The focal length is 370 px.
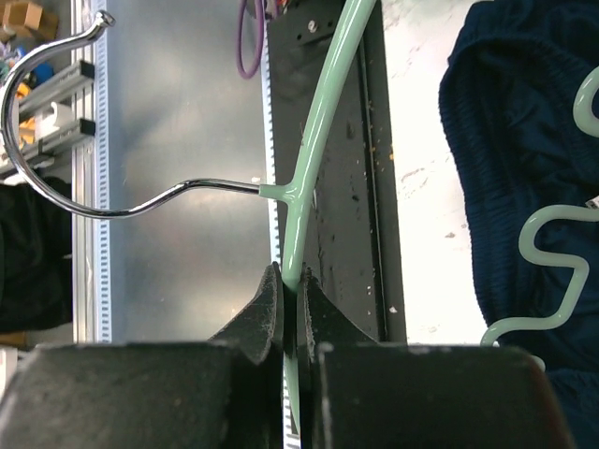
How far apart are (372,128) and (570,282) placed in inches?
8.75

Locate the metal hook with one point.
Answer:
(82, 210)

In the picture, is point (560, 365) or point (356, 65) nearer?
point (560, 365)

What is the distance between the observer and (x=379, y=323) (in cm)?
37.0

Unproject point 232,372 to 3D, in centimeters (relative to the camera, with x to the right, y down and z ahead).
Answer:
(-0.7, 1.5, 3.8)

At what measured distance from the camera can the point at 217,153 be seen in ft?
1.62

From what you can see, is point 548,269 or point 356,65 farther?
point 356,65

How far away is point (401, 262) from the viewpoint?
363 millimetres

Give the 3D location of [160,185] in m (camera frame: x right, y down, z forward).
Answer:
(-0.209, -0.060, 0.554)

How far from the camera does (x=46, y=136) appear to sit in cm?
71.1

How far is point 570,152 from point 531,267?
86 millimetres

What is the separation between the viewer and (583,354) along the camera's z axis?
26.2 centimetres

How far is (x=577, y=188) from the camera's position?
259mm

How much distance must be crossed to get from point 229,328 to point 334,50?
7.6 centimetres

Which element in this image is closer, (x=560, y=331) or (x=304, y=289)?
(x=304, y=289)

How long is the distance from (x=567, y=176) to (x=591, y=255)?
59 mm

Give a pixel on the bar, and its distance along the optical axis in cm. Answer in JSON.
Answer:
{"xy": [308, 151], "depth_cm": 10.5}

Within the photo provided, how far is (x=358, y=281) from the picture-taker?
0.38 metres

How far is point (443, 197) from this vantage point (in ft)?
1.12

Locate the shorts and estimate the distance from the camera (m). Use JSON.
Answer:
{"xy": [525, 141], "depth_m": 0.285}
